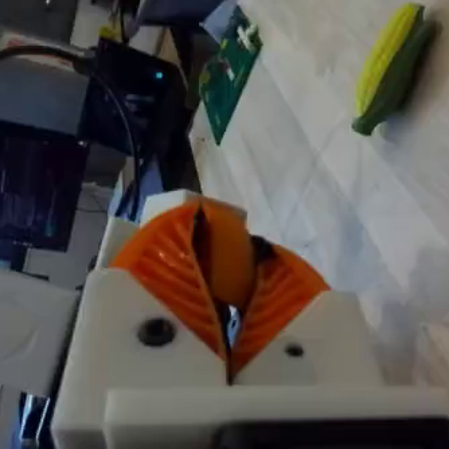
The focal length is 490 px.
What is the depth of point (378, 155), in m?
0.361
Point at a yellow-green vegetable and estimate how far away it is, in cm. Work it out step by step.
Location: (391, 58)
Edges: (364, 134), (418, 4)
Apparent span = √((418 − 364)² + (134 − 4)²) = 141 px
Actual span ≈ 9.1 cm
Distance = focal length × actual span ÷ apparent span = 490 × 9.1 ÷ 141 = 31.6 cm
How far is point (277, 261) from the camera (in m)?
0.177
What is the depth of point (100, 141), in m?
1.573
